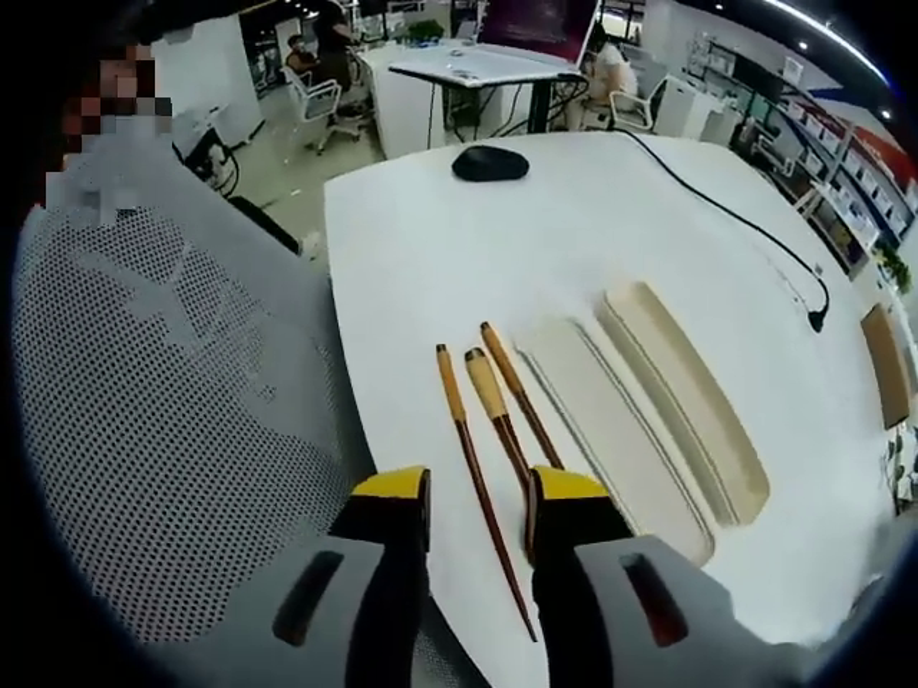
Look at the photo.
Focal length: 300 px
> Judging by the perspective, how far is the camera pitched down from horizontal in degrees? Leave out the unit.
61
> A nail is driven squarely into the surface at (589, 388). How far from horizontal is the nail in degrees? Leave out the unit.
90
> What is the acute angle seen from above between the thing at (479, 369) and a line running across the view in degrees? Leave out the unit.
69
